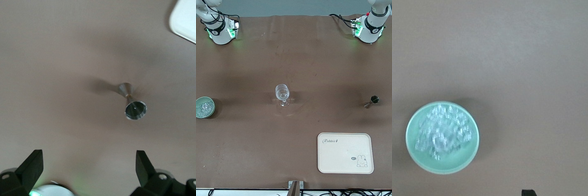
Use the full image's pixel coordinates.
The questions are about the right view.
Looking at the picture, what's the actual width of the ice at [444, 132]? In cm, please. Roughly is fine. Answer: 11cm
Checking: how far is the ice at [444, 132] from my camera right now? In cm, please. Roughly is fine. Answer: 47cm
